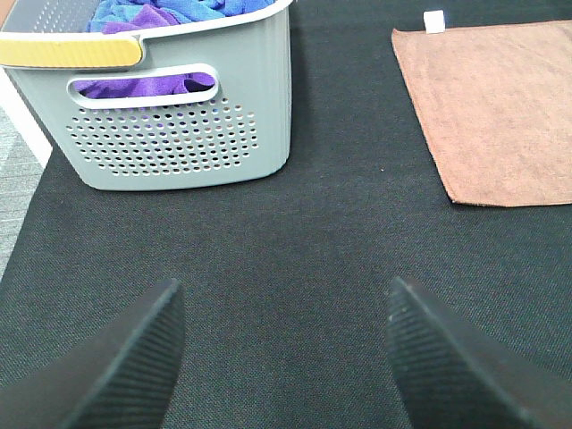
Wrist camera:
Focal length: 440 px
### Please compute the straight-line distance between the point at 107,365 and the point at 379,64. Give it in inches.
Roughly 22.6 in

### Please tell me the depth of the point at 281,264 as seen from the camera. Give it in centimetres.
Roughly 40.5 cm

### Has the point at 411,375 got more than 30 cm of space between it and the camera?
Nope

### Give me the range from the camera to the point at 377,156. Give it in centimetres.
Roughly 48.5 cm

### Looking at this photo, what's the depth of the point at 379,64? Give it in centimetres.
Roughly 59.0 cm

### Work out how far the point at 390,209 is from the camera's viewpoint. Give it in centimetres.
Roughly 43.9 cm

